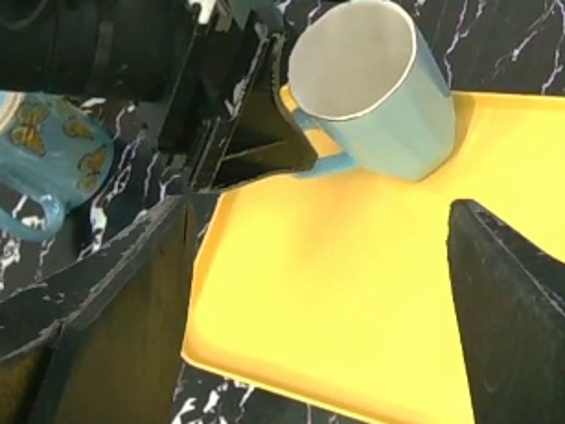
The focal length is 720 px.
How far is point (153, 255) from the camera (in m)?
0.113
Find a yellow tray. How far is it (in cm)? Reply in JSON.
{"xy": [322, 281], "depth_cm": 47.9}
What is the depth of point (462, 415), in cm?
39.9
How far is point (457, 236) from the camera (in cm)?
13.8
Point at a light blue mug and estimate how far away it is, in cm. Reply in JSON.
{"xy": [367, 82], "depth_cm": 45.2}
